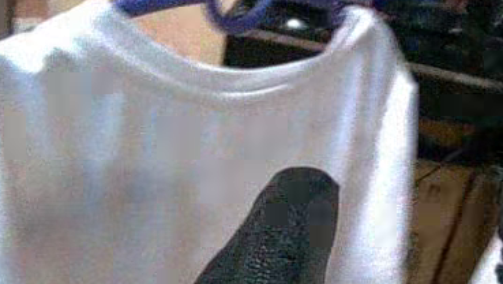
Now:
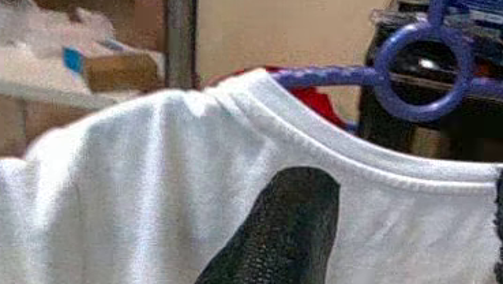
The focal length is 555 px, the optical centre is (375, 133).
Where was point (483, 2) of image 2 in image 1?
out of view
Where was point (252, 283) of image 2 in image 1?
on the gripper
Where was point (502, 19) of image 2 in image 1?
out of view
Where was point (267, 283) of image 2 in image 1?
on the gripper
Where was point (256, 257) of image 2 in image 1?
on the gripper
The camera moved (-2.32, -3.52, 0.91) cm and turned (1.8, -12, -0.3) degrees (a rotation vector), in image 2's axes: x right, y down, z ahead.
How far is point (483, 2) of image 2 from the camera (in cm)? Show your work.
In image 1: out of view, so can't triangulate
Estimated depth ≈ 109.5 cm
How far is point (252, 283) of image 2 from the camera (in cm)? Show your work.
In image 1: it moves with the camera, so can't triangulate
Estimated depth ≈ 6.7 cm
